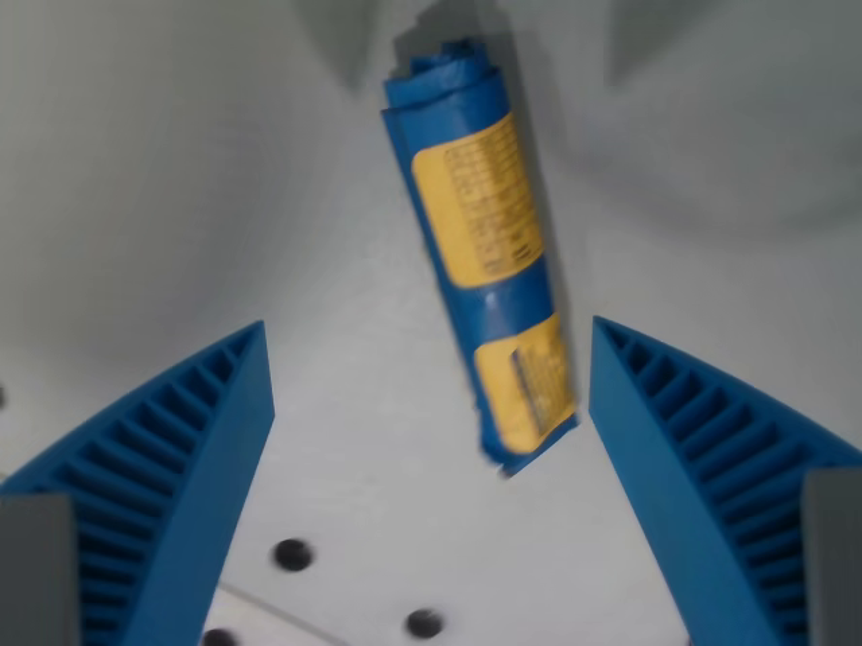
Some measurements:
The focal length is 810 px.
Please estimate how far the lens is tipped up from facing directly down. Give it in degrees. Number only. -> 24
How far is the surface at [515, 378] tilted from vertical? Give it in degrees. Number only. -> 88
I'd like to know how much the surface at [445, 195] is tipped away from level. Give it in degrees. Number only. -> 19
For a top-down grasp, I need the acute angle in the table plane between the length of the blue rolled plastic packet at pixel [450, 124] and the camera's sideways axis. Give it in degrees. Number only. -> 74
